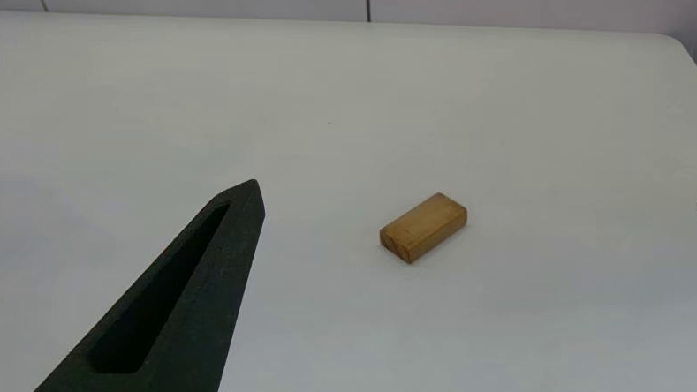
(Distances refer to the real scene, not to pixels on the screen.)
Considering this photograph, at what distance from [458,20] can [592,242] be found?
385mm

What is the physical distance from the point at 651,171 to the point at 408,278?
0.23 metres

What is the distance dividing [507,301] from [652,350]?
0.289 feet

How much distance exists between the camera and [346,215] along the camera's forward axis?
419 mm

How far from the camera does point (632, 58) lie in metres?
0.60

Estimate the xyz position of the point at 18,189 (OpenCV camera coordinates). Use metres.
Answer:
(-0.249, -0.004, 0.472)

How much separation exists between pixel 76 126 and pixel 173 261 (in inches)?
19.45

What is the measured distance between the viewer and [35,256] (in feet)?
1.34

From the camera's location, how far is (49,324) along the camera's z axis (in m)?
0.36

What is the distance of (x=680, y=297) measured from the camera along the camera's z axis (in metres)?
0.33

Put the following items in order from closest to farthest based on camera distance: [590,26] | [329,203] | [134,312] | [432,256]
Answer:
[134,312]
[432,256]
[329,203]
[590,26]

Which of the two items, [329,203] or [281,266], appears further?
[329,203]

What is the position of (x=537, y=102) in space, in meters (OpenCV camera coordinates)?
(0.182, -0.090, 0.532)

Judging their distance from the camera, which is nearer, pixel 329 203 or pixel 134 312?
pixel 134 312

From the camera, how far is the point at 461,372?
1.003ft

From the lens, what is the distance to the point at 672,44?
62.0 centimetres

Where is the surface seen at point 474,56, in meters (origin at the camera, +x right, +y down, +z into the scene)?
(0.139, -0.153, 0.618)

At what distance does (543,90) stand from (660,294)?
272 mm

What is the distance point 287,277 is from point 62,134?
28.0 cm

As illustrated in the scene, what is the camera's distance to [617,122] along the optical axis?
49.5 cm

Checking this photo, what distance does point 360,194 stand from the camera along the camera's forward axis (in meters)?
0.44

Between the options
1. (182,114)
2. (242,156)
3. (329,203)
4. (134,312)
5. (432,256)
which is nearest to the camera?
(134,312)

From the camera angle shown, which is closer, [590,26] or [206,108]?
[206,108]
